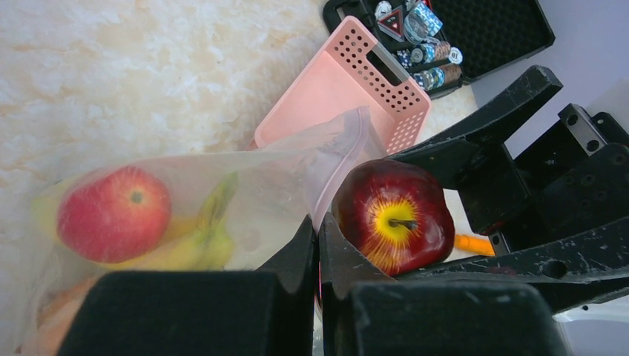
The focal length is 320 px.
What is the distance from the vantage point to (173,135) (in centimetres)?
39.8

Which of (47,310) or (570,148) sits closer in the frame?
(570,148)

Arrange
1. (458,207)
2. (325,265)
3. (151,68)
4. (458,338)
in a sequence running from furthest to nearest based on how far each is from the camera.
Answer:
(458,207) → (151,68) → (325,265) → (458,338)

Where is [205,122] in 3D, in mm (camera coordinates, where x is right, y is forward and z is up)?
(-151, 424, 74)

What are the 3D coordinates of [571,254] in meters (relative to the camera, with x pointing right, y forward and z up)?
(0.108, 0.136, -0.033)

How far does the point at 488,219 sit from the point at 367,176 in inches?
3.86

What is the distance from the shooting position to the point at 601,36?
25.25 inches

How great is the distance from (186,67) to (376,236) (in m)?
0.382

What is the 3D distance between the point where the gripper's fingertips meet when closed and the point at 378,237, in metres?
0.034

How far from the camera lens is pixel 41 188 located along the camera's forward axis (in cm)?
31.8

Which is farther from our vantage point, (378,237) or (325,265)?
(378,237)

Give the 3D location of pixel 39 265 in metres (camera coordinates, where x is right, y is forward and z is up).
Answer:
(-0.269, 0.304, -0.084)

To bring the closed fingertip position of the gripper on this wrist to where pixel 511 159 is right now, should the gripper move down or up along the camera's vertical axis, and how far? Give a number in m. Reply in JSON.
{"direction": "up", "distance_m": 0.031}

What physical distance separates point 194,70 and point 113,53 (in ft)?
0.310

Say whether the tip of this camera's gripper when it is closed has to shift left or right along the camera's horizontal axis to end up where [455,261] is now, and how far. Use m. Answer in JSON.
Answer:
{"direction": "right", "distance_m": 0.069}

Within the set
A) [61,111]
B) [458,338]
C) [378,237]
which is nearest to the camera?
[458,338]

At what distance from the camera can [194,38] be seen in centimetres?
44.4

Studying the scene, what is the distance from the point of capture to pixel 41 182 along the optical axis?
31.9cm

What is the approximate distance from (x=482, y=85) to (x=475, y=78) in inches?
5.98

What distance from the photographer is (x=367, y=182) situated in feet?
0.556

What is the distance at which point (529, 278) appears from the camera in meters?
0.142

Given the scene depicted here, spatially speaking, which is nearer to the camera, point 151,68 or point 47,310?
point 47,310

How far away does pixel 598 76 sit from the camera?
25.66 inches

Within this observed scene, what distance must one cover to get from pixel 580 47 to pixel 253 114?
70.4 centimetres

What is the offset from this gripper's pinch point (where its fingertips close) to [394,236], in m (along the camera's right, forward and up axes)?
(0.037, 0.012, -0.010)

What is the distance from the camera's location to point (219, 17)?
0.474 meters

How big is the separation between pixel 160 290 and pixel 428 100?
0.581 metres
